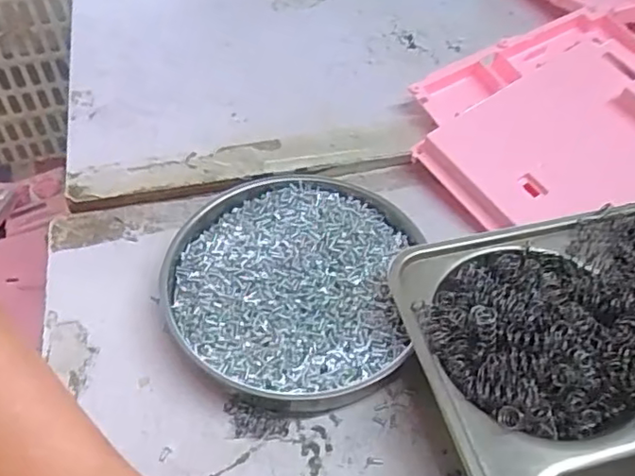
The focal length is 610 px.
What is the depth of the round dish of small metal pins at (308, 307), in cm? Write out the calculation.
Opposite edges: (170, 243), (423, 243)
Actual size: about 13.1 cm
Size in the image = 423 - 170 = 253 px
Depth = focal length * actual size / size in the image = 610 * 13.1 / 253 = 31.6 cm
